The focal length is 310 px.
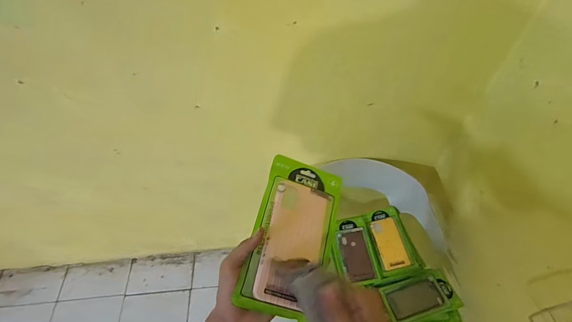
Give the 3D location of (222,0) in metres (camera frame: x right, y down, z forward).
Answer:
(-0.210, -0.540, 1.028)

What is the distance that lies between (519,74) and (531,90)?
0.05m

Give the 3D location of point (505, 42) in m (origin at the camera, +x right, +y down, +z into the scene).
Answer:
(0.502, -0.269, 0.668)

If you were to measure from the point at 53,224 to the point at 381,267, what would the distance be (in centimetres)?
152.3

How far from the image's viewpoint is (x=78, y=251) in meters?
1.56

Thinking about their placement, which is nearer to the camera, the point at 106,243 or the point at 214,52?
the point at 214,52

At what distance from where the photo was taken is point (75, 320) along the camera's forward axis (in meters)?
1.47

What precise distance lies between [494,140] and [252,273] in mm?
709

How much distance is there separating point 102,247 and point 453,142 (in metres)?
1.62

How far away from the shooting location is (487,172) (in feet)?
2.62

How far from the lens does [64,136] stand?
1.25 metres

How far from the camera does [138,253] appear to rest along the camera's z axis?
5.199 ft

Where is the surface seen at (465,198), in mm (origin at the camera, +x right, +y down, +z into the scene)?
(539, 111, 895)

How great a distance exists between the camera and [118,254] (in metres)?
1.58

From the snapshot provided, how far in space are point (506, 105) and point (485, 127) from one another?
8.6 centimetres

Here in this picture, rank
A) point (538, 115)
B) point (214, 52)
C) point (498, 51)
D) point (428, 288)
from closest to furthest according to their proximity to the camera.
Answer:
point (538, 115) < point (498, 51) < point (428, 288) < point (214, 52)

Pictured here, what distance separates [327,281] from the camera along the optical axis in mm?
309

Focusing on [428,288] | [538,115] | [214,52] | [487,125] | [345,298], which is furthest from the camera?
[214,52]

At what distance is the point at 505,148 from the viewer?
729mm

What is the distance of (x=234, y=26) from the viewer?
1138 millimetres

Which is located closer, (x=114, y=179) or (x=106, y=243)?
(x=114, y=179)

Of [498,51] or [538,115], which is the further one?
[498,51]

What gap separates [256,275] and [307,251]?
76 millimetres
